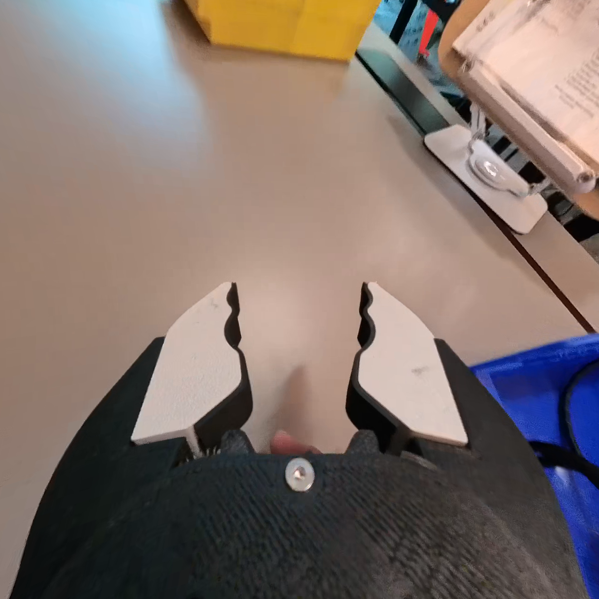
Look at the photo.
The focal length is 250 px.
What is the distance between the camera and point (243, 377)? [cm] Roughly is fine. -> The estimated depth of point (243, 377) from the camera is 7 cm.
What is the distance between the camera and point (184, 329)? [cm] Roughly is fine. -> The estimated depth of point (184, 329) from the camera is 9 cm.
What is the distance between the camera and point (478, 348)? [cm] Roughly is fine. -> The estimated depth of point (478, 348) from the camera is 26 cm.
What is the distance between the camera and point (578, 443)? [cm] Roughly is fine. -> The estimated depth of point (578, 443) from the camera is 24 cm.
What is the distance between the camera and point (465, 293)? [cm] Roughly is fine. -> The estimated depth of point (465, 293) from the camera is 29 cm.
